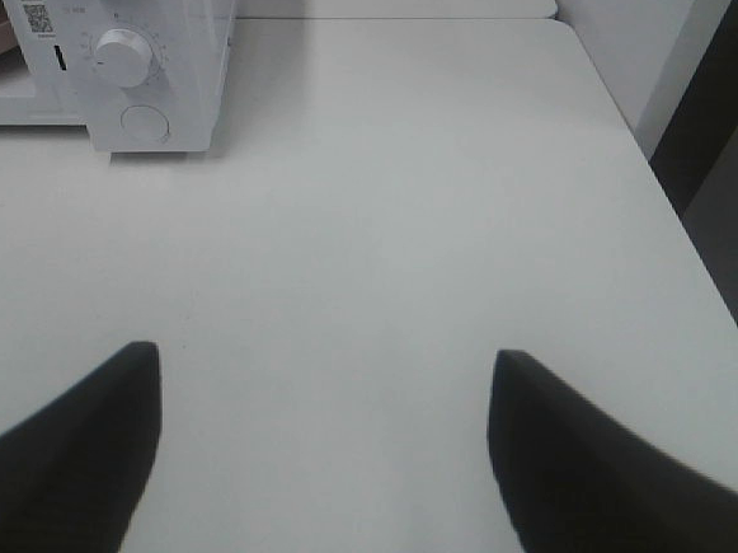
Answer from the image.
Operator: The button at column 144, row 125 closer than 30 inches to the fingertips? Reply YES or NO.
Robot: YES
